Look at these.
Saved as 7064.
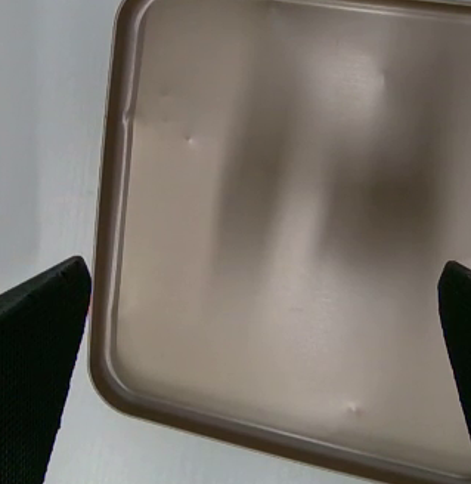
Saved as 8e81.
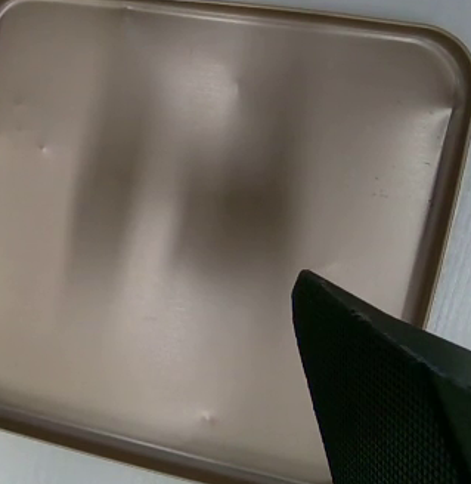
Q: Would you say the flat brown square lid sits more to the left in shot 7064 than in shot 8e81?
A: no
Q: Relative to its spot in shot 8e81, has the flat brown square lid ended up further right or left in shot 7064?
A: right
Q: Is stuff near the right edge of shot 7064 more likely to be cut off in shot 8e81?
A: no
